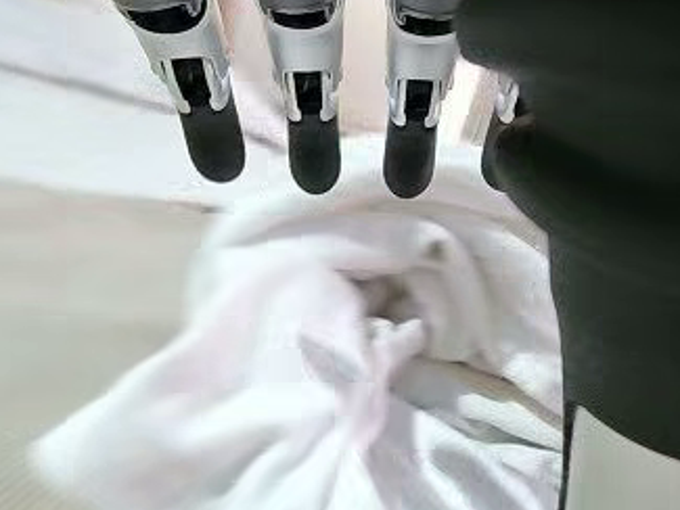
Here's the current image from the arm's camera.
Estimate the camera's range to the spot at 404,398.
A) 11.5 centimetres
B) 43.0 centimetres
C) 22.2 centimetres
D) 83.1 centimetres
C
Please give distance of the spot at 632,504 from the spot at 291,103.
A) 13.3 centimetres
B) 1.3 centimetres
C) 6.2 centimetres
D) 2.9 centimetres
A
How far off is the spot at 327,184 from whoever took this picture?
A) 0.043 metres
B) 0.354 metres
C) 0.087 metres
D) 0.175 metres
D
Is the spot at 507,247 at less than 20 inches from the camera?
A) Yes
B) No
A
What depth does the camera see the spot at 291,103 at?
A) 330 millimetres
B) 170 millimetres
B
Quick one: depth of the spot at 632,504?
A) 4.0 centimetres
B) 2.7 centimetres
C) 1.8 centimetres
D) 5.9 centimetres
D
